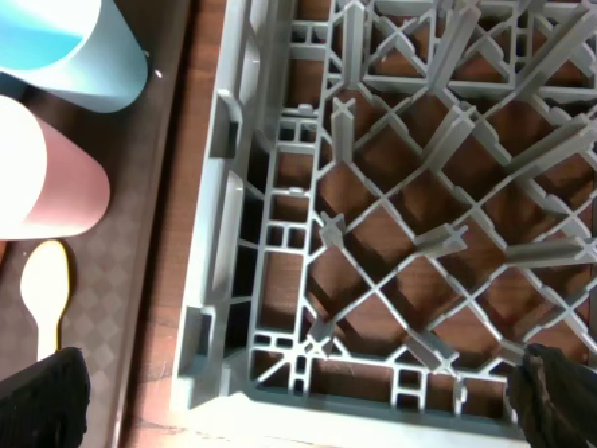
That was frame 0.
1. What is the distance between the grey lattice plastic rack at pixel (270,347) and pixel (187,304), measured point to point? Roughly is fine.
93 mm
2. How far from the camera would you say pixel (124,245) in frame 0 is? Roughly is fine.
294 mm
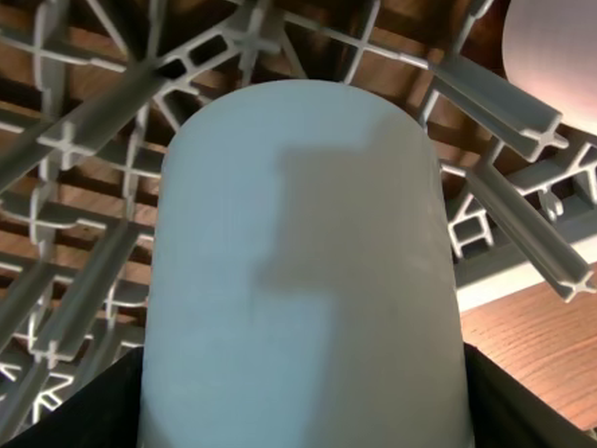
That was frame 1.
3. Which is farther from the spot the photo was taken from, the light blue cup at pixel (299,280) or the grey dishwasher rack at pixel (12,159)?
the grey dishwasher rack
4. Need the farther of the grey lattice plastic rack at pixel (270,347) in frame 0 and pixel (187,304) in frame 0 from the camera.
the grey lattice plastic rack at pixel (270,347) in frame 0
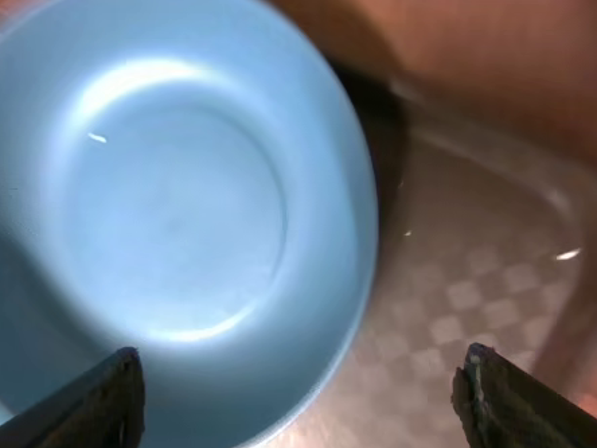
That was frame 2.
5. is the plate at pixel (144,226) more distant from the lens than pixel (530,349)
yep
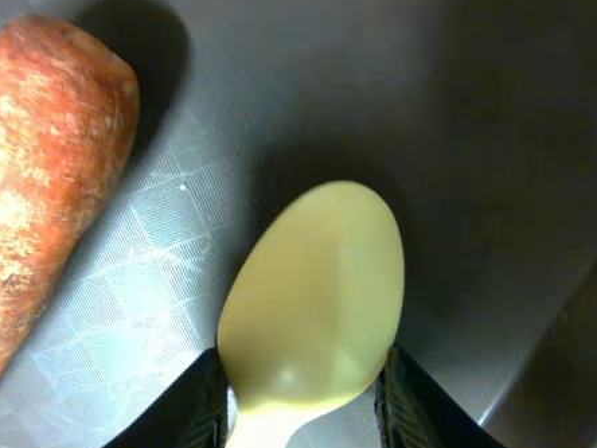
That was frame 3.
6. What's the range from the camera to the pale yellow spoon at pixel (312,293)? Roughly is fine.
81 mm
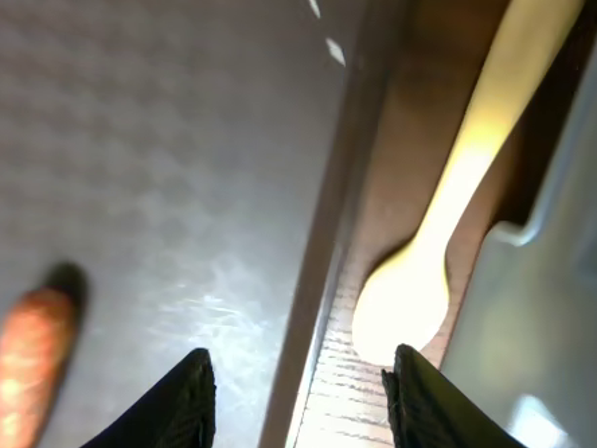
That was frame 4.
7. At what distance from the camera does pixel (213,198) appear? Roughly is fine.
178 mm
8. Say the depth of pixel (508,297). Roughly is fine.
176 mm
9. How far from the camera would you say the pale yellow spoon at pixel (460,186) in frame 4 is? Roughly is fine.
169 mm
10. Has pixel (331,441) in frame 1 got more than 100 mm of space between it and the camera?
nope
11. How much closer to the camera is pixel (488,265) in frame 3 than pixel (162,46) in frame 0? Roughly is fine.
221 mm
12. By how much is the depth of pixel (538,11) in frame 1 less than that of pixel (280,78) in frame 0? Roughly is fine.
125 mm
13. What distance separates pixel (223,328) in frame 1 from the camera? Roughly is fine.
69 mm
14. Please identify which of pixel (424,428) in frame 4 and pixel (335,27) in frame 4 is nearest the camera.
pixel (424,428) in frame 4
